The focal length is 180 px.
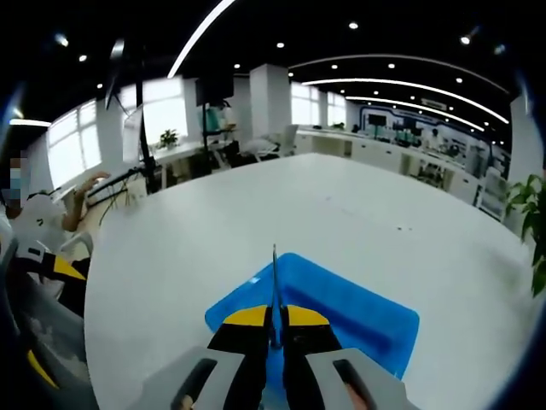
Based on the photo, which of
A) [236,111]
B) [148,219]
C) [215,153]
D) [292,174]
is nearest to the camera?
[148,219]

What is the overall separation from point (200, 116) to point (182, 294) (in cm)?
188.8

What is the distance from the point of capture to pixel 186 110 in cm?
327.4

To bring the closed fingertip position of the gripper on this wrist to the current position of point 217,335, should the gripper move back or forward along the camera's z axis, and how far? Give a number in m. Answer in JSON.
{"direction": "back", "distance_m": 0.059}

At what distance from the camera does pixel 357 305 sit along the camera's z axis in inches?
6.17

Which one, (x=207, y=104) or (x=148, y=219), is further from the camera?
(x=207, y=104)

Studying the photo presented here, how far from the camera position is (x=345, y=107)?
16.836 ft

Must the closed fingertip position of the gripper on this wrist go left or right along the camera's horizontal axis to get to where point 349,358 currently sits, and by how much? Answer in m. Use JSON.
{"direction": "right", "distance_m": 0.023}

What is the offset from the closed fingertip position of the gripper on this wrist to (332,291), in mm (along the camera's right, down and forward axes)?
(57, 14, 49)

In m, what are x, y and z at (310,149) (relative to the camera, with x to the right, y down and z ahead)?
(0.630, -1.216, 2.927)

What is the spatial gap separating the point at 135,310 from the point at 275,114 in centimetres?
417.6

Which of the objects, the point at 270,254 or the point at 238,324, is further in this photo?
the point at 270,254

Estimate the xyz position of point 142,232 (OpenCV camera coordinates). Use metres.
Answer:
(-0.308, 0.029, 0.338)

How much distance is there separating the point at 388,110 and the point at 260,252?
6.570m

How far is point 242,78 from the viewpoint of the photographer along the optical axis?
357.2 cm

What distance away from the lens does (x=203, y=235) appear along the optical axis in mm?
328

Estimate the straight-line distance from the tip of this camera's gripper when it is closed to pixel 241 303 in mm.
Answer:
57

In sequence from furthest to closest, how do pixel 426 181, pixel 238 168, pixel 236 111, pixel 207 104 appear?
pixel 236 111
pixel 426 181
pixel 207 104
pixel 238 168

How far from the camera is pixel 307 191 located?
502mm

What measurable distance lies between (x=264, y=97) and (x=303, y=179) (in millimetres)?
3673

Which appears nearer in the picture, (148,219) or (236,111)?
(148,219)

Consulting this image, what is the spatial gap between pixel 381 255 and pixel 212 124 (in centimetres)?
176.1

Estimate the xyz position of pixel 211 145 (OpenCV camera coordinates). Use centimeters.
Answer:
(-72.8, -85.3, 185.9)

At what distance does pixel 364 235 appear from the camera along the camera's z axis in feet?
1.032

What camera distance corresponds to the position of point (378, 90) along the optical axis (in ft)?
12.775

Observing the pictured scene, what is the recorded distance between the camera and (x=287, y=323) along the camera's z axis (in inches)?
3.14

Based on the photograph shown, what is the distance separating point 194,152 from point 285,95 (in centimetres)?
293.9
